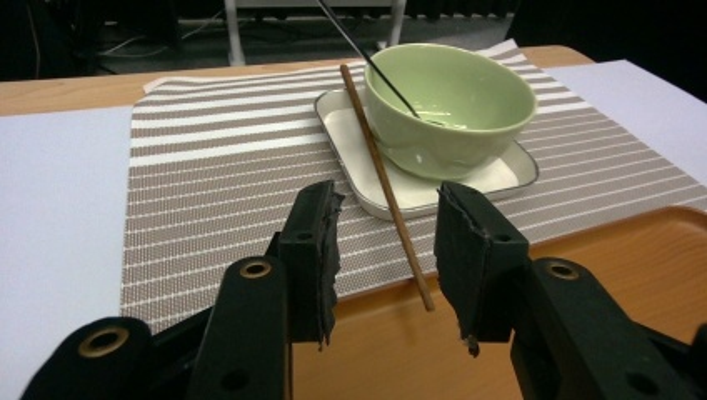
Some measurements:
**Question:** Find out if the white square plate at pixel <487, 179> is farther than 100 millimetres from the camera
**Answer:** Yes.

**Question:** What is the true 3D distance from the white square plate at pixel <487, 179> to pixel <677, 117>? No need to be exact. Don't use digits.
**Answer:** Two hundred eighty-eight millimetres.

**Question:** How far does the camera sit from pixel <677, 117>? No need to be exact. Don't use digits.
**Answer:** Three hundred ninety-nine millimetres.

